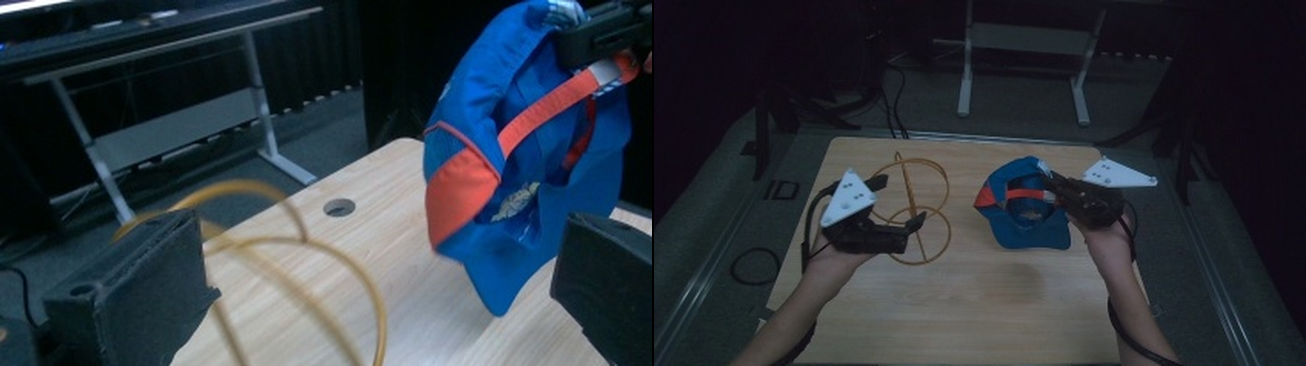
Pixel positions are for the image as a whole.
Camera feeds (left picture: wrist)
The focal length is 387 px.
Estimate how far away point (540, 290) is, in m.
0.428
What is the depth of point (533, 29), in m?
0.232
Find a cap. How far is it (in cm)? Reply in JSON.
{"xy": [517, 178], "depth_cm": 27.6}
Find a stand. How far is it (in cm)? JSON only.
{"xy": [322, 267], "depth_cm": 49.3}
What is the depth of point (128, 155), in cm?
158.4
